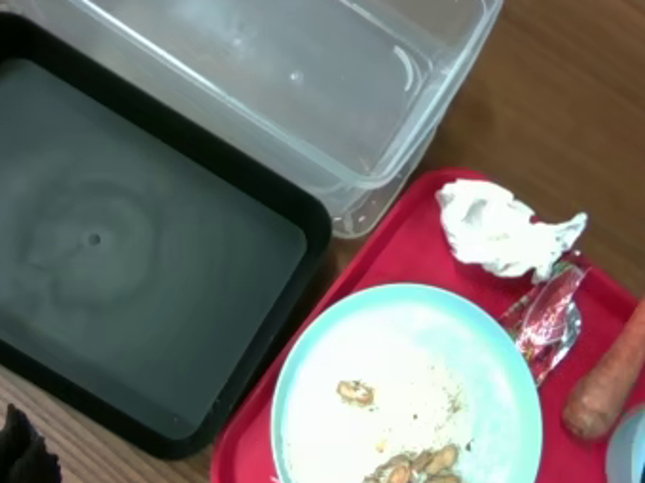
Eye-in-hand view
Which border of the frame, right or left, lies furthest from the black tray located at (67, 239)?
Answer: right
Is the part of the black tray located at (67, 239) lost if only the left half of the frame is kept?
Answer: no
